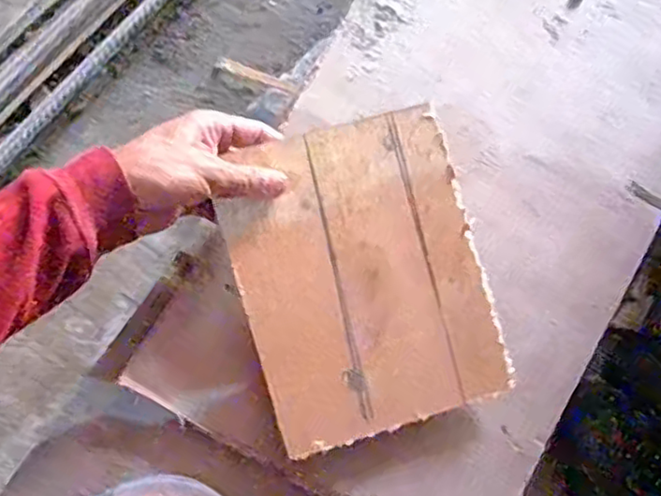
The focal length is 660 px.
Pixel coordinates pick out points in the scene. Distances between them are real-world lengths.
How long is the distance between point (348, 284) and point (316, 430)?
108mm

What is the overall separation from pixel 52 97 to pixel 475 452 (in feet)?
1.814

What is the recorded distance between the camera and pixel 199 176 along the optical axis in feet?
1.386

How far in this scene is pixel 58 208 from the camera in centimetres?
37.5

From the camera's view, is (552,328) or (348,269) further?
(552,328)

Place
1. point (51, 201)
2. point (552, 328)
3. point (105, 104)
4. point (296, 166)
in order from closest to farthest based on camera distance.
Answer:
point (51, 201), point (296, 166), point (552, 328), point (105, 104)

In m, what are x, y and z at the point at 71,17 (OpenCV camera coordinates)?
(-0.277, -0.247, 0.709)

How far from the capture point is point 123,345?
498 mm

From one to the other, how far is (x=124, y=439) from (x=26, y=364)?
276 millimetres

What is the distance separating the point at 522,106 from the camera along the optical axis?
56.3 centimetres

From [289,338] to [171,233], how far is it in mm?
316

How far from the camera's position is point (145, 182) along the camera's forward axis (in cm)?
40.3

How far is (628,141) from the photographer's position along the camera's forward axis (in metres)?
0.565

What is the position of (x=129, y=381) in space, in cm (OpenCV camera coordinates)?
(-15.0, 9.9, 49.4)

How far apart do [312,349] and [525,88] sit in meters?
0.289

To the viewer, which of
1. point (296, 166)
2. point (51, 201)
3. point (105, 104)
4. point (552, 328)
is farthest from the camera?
point (105, 104)

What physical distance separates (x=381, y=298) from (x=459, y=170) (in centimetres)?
14.0

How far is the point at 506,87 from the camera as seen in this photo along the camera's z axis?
0.564 meters

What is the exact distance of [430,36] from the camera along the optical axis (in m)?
0.557

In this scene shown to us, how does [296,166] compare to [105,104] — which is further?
[105,104]

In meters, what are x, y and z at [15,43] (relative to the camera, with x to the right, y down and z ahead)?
(-0.336, -0.218, 0.708)

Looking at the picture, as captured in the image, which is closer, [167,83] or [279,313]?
[279,313]

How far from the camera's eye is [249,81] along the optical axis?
28.85 inches
